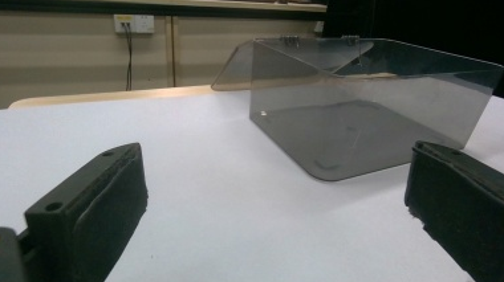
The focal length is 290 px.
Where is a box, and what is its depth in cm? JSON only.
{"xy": [365, 118], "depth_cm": 24.2}
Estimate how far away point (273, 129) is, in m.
0.321
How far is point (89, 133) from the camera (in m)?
0.311
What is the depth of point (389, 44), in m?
0.421
